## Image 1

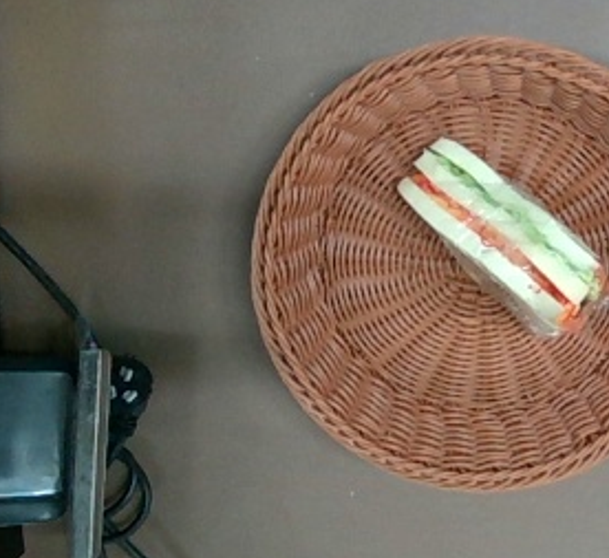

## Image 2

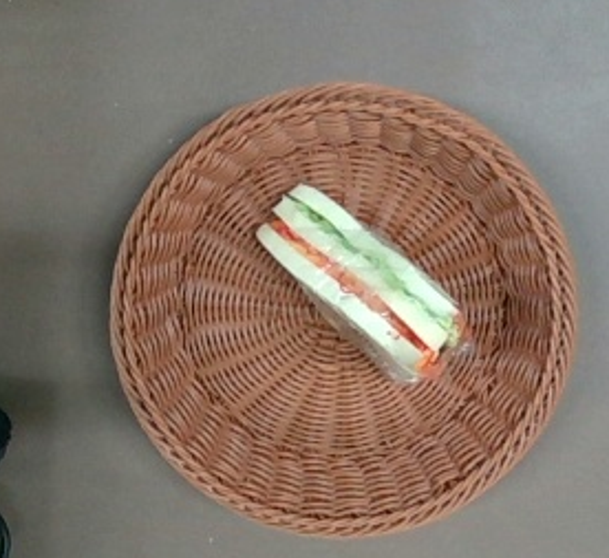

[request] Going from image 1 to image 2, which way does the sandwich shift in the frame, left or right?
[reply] left
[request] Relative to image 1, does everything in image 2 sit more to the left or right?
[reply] left
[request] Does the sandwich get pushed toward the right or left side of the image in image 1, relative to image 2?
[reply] right
